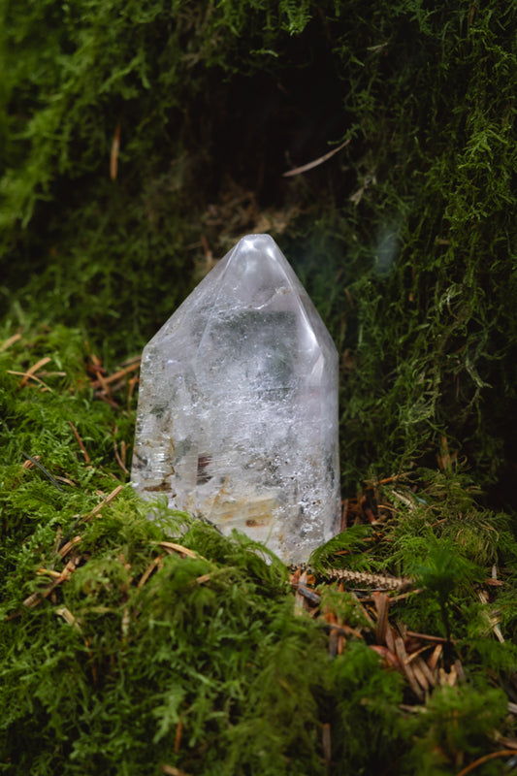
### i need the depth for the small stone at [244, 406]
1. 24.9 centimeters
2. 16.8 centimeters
2.

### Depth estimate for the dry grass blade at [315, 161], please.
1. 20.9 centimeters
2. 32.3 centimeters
1.

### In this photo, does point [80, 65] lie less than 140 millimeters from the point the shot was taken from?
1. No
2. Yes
1.

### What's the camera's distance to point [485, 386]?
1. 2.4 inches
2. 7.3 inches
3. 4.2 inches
2.

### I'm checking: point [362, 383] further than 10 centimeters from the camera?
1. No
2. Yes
2.

